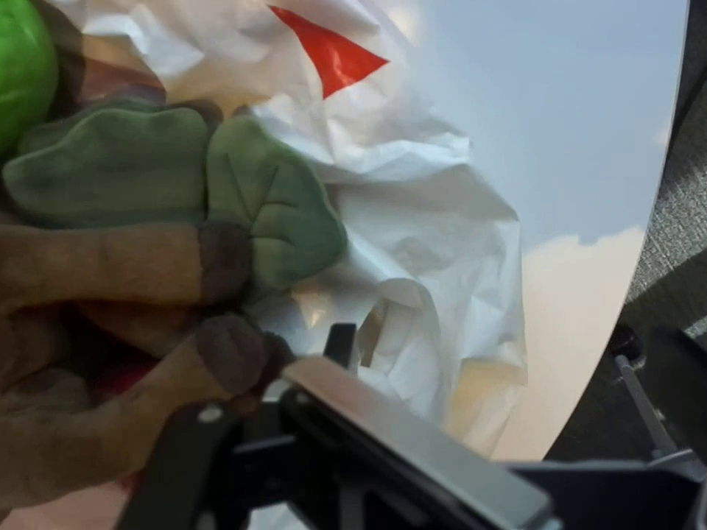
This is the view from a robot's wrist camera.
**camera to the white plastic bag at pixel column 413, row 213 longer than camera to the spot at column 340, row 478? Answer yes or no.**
Yes

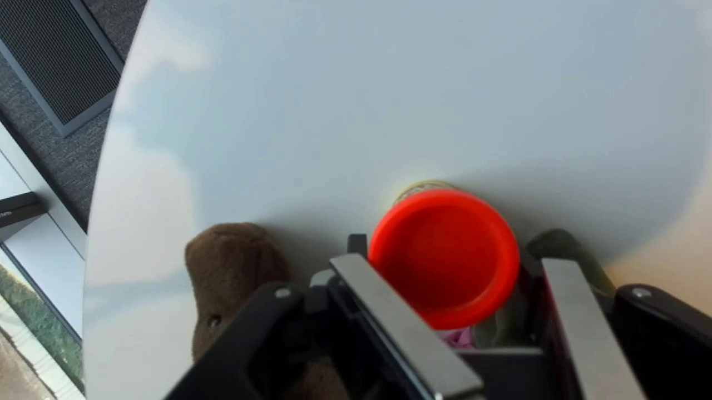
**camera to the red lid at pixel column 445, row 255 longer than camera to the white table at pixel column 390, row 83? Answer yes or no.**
No

